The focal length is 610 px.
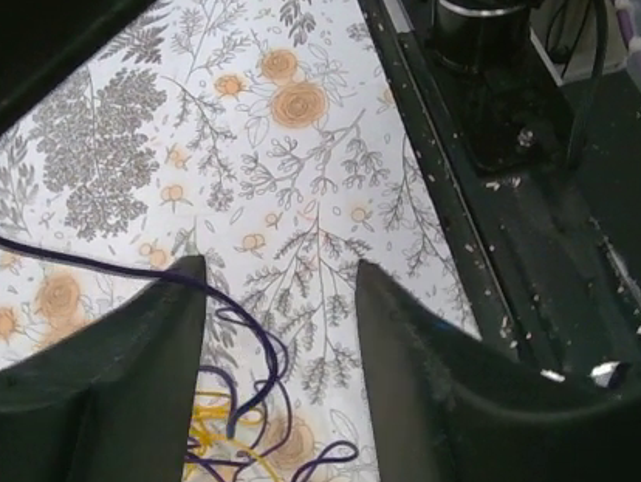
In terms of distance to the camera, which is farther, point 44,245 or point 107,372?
point 44,245

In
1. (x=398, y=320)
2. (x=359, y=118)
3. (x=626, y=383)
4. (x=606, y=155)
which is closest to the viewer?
(x=398, y=320)

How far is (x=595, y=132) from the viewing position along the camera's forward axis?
1.258 ft

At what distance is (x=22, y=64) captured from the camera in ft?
0.25

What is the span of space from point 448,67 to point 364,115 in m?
0.06

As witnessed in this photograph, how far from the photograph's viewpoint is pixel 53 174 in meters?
0.42

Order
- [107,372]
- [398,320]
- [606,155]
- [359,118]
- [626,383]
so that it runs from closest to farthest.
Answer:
[107,372] < [398,320] < [626,383] < [606,155] < [359,118]

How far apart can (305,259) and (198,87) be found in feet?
0.53

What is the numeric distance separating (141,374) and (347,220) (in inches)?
11.93

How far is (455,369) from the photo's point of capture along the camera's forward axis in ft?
0.26

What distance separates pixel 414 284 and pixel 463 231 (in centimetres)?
4.6

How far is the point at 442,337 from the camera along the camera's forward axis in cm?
9.9

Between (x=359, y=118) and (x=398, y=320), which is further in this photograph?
(x=359, y=118)

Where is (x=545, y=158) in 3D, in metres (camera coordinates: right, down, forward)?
(0.138, -0.051, 0.377)

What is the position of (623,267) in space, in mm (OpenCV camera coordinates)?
(168, 14, 347)

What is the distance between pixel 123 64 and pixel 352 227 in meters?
0.23

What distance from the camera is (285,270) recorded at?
1.209 ft

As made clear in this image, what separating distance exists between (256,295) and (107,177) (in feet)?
0.47

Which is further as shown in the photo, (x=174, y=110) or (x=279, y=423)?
(x=174, y=110)

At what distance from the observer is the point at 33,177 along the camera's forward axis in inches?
16.53

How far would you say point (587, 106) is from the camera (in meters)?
0.37

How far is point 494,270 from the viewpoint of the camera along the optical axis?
1.169ft

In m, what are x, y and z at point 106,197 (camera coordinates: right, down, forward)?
(-0.146, -0.029, 0.405)
